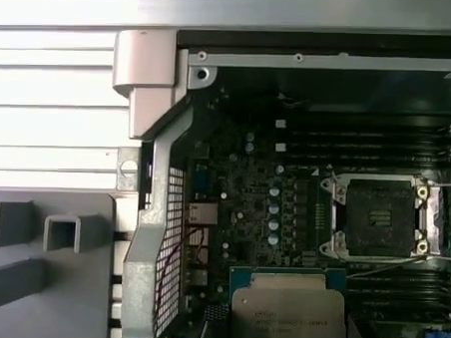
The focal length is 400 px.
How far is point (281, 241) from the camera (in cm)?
34.2
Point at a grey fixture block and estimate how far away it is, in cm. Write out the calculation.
Position in the image: (80, 233)
Endpoints: (44, 233), (104, 234)
Span in pixels = √((104 − 44)² + (234 − 233)²) = 60 px
Real span ≈ 5.2 cm
Depth = focal length × real span / span in pixels = 400 × 5.2 / 60 = 34.7 cm
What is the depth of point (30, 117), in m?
0.381
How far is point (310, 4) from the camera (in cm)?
38.2
